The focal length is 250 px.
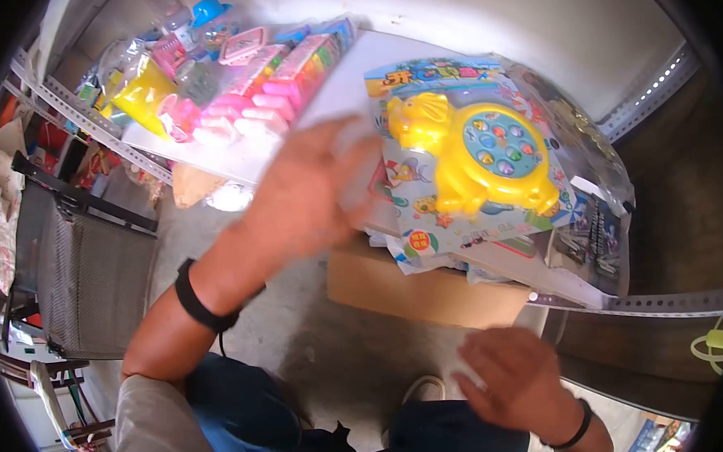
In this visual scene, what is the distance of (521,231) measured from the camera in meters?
0.26

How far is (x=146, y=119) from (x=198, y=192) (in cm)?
37.3

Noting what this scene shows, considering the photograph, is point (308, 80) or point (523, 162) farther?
point (308, 80)

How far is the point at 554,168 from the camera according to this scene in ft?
0.91

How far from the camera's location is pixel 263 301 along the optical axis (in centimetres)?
63.1

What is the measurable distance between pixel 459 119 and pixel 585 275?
1.018 ft

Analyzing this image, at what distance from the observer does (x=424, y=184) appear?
30.7cm

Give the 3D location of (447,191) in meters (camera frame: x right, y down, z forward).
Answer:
(0.099, -0.041, 0.281)

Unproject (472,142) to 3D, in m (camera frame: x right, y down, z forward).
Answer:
(0.138, -0.105, 0.282)

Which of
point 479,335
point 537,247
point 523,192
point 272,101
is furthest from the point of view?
point 272,101

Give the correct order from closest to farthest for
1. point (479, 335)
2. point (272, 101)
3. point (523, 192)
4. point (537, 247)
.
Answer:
point (479, 335) → point (523, 192) → point (537, 247) → point (272, 101)

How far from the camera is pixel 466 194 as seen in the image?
275mm

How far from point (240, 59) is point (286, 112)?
207 mm

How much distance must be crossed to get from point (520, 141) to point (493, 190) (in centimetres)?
8.7

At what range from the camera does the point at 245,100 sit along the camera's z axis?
0.33m

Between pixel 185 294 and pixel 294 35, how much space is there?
17.66 inches

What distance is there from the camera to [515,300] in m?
0.46

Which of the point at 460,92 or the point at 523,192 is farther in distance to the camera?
the point at 460,92

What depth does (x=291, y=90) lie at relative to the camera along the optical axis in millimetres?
326

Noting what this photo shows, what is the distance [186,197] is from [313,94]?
1.912 feet

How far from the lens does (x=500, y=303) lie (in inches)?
18.58

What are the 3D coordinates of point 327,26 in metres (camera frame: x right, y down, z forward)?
(-0.062, -0.374, 0.365)

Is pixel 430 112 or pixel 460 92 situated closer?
pixel 430 112
